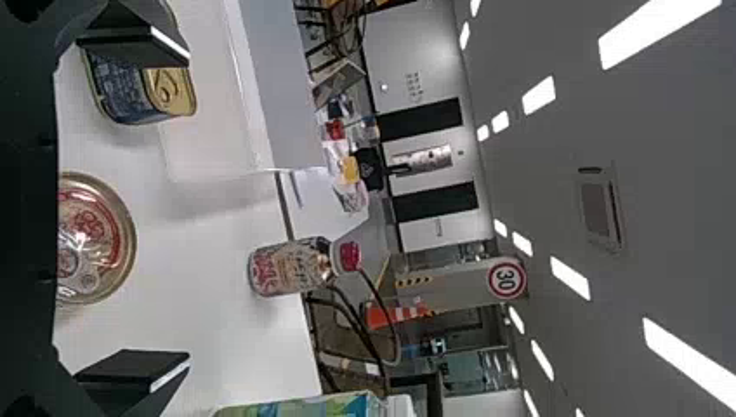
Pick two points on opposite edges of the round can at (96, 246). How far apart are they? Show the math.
Physical span ≈ 7.5 cm
Endpoints: (95, 301), (98, 180)
Span in pixels = sqrt((98 - 95)^2 + (301 - 180)^2) = 121 px
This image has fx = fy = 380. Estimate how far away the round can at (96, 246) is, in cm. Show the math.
Distance from the camera = focal length * physical span / span in pixels = 380 * 7.5 / 121 = 23.6 cm
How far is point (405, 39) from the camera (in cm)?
801.0
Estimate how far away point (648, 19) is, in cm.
247.9
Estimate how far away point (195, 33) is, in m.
0.321
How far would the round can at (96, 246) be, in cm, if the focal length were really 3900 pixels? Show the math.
Distance from the camera = focal length * physical span / span in pixels = 3900 * 7.5 / 121 = 241.7 cm
